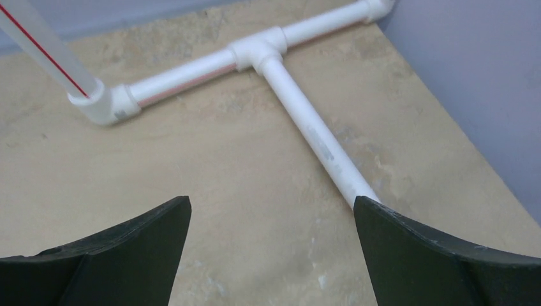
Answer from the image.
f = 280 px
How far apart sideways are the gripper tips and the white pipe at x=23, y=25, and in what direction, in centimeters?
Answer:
left by 17.0 centimeters
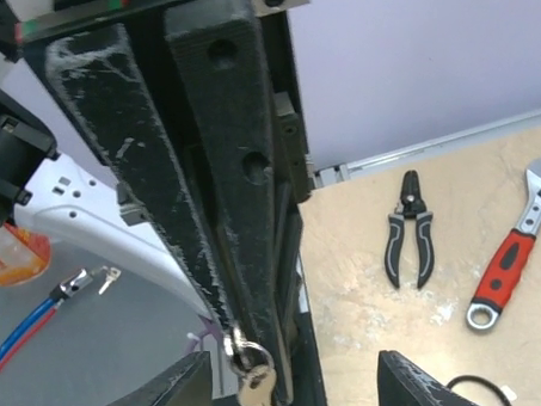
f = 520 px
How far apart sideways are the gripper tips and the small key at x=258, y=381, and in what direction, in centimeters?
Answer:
left by 1.1 centimeters
